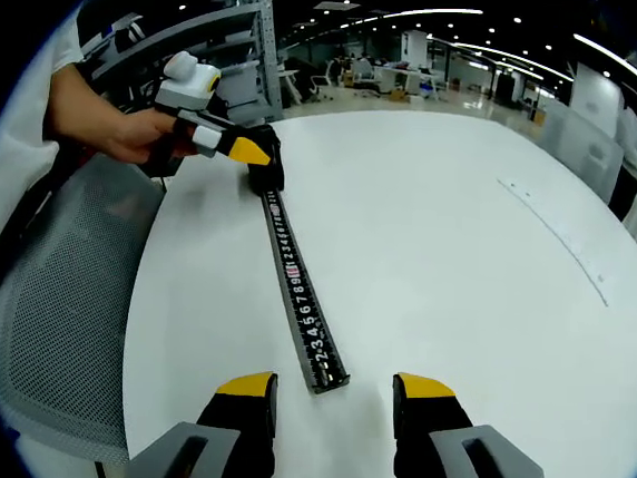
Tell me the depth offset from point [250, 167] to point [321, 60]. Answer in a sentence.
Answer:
Point [321, 60] is more remote from the camera than point [250, 167] by 416.8 cm.
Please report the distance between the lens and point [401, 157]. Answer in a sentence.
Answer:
The depth of point [401, 157] is 34.5 cm.
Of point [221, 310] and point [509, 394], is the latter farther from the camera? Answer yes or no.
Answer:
No.
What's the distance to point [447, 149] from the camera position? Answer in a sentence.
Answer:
Point [447, 149] lies at roughly 36.4 cm from the camera.
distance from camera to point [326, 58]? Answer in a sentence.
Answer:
From the viewpoint of this photo, point [326, 58] is 445.7 cm away.
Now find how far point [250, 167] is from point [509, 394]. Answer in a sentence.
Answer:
From point [509, 394] to point [250, 167] it is 38.9 cm.
